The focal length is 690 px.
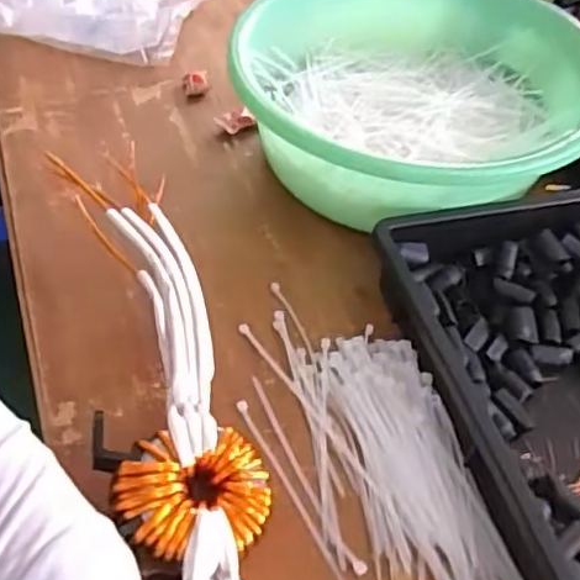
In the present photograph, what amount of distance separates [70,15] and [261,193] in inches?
12.00

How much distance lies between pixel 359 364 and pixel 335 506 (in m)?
0.102

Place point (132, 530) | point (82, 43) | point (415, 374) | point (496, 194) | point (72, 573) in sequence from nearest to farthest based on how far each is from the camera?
point (72, 573) < point (132, 530) < point (415, 374) < point (496, 194) < point (82, 43)

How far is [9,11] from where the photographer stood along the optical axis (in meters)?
0.706

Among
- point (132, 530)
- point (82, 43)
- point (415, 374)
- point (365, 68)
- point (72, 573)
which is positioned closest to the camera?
point (72, 573)

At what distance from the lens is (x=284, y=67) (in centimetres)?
66.3

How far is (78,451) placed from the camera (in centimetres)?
46.0

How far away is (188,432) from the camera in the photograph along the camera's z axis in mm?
414

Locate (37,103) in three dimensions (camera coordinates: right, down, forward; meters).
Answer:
(-0.262, -0.194, 0.685)

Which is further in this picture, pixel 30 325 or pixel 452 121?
pixel 452 121

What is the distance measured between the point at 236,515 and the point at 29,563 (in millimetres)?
128

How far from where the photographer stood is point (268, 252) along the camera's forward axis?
23.03 inches

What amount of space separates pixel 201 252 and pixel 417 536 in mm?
282

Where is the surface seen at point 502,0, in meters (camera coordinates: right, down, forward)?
(0.196, -0.273, 0.672)

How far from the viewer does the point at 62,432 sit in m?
0.458

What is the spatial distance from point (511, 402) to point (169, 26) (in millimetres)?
540

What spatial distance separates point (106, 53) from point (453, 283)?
1.516 feet

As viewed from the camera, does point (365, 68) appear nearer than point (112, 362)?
No

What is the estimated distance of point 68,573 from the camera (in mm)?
309

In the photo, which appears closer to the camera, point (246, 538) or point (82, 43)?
point (246, 538)

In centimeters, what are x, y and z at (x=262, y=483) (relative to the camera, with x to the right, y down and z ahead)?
(-1.8, 11.4, 41.4)

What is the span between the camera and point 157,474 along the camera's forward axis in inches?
15.43

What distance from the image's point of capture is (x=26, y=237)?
0.575 metres
